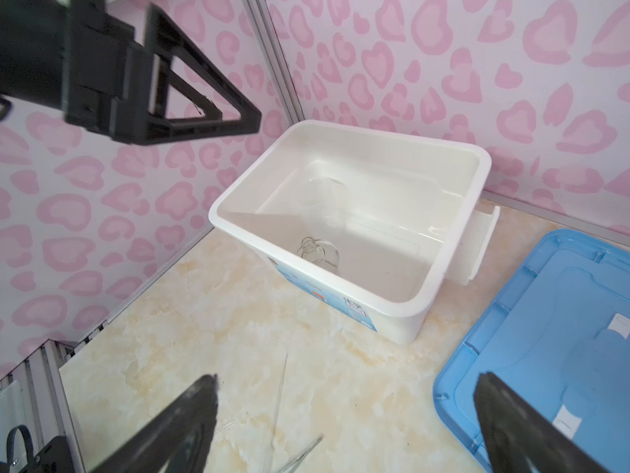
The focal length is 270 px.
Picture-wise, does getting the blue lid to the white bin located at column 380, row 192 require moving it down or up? Up.
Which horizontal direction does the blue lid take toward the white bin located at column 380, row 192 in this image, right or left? Left.
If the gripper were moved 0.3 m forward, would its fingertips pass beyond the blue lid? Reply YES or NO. YES.
